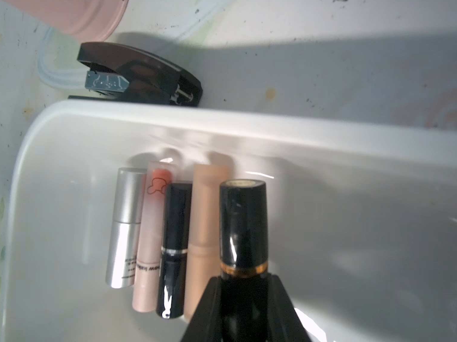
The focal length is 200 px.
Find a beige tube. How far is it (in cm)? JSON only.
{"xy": [204, 231], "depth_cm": 10.3}
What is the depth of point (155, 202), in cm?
12.8
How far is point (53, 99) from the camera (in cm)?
21.9
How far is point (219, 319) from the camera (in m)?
0.074
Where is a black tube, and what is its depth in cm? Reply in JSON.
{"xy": [175, 247], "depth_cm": 11.3}
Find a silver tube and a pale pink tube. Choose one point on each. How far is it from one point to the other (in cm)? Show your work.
Silver tube: at (126, 225), depth ≈ 13.6 cm
Pale pink tube: at (150, 231), depth ≈ 12.8 cm
Offset across the image ≈ 2.0 cm
Depth offset = 13.6 − 12.8 = 0.8 cm
Straight-line distance = √(offset across the image² + depth offset²) = √(2.0² + 0.8²) = 2.2 cm
